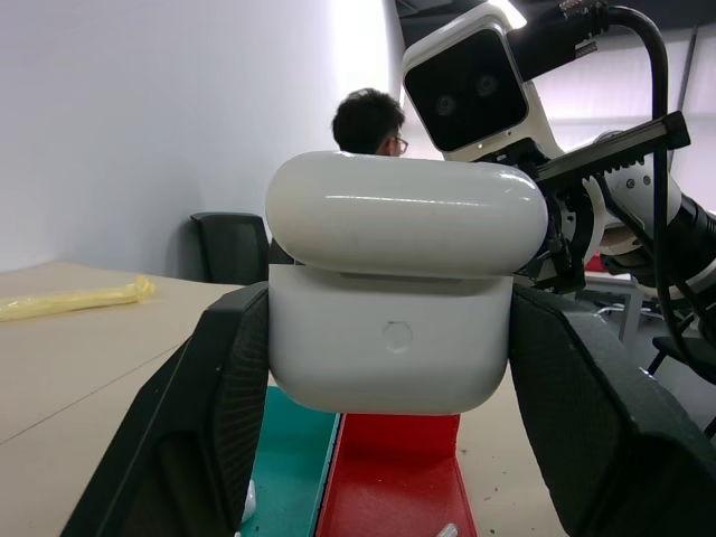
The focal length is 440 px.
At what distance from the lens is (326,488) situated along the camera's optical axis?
23.9 cm

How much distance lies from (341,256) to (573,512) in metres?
0.06

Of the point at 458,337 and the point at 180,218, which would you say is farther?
the point at 180,218

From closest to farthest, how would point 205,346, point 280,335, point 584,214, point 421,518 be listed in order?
point 205,346 < point 280,335 < point 584,214 < point 421,518

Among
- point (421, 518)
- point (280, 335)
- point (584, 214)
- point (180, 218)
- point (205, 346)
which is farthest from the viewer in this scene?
point (180, 218)

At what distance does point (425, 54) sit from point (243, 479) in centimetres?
16.5

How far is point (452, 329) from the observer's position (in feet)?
0.29

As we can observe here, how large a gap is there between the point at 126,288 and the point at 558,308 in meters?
0.63

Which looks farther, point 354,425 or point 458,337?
point 354,425

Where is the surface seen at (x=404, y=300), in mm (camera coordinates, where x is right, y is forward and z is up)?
(10, 88, -6)

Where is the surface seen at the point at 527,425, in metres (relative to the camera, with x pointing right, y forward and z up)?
(0.033, 0.085, -0.030)

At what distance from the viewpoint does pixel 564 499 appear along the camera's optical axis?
7.1 centimetres

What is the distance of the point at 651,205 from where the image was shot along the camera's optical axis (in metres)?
0.24

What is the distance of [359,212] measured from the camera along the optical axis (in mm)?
79

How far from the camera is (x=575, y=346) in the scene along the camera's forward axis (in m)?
0.07

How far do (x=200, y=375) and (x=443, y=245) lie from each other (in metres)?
0.05

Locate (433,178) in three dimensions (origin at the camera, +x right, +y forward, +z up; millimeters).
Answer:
(14, 81, 17)

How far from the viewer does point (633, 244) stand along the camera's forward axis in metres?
0.26

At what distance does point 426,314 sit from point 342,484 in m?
0.20

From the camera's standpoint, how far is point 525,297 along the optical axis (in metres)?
0.09

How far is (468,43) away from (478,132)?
0.119 ft

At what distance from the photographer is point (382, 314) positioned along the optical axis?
88 mm

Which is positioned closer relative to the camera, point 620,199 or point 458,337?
point 458,337
